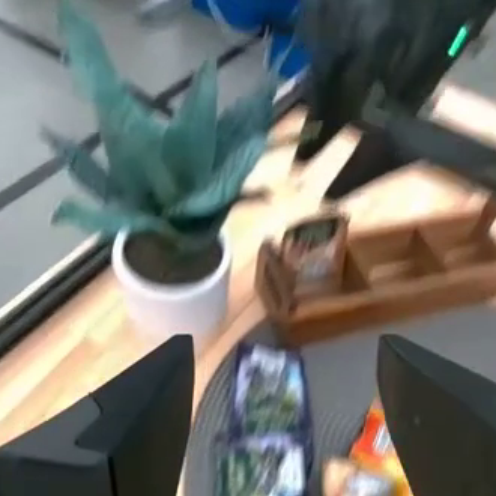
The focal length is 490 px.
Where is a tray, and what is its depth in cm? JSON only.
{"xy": [429, 265], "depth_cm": 46.3}
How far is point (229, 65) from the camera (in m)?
2.250
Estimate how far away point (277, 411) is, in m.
0.383
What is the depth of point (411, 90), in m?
0.307
